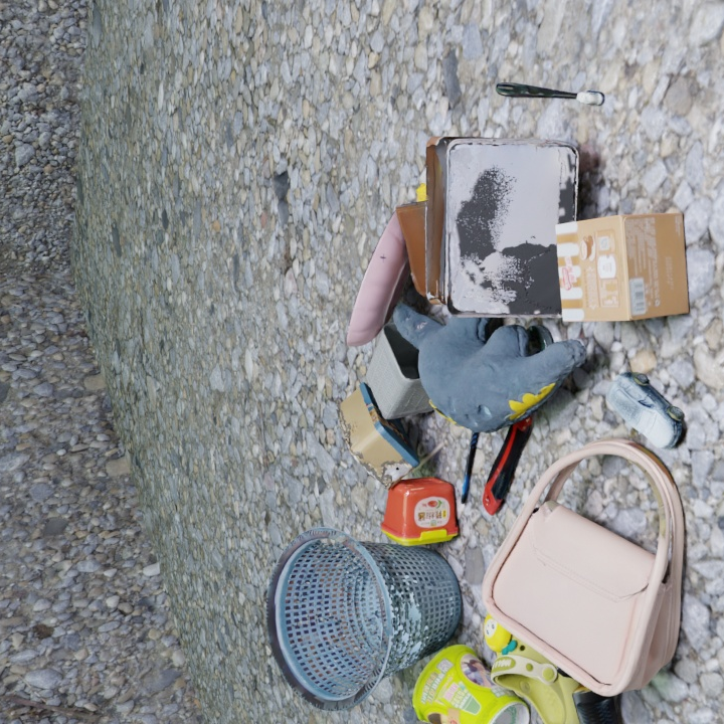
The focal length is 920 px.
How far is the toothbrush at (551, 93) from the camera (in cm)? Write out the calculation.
Edge pixels: (495, 88), (605, 99)
Real size parallel to the image plane ~ 11.6 cm
Size in the image = sqrt((605 - 495)**2 + (99 - 88)**2) = 111 px
Distance = focal length * real size / size in the image = 920 * 11.6 / 111 = 96.1 cm
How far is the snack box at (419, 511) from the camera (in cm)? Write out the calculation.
Edge pixels: (381, 526), (457, 526)
Real size parallel to the image plane ~ 10.4 cm
Size in the image = 457 - 381 = 76 px
Distance = focal length * real size / size in the image = 920 * 10.4 / 76 = 125.9 cm
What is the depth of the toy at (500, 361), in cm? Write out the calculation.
Edge pixels: (393, 312), (583, 362)
Real size parallel to the image plane ~ 22.3 cm
Size in the image = sqrt((583 - 393)**2 + (362 - 312)**2) = 196 px
Distance = focal length * real size / size in the image = 920 * 22.3 / 196 = 104.7 cm
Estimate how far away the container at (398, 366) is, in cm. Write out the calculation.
Edge pixels: (387, 324), (411, 416)
Real size parallel to the image plane ~ 12.6 cm
Size in the image = sqrt((411 - 387)**2 + (416 - 324)**2) = 95 px
Distance = focal length * real size / size in the image = 920 * 12.6 / 95 = 122.0 cm
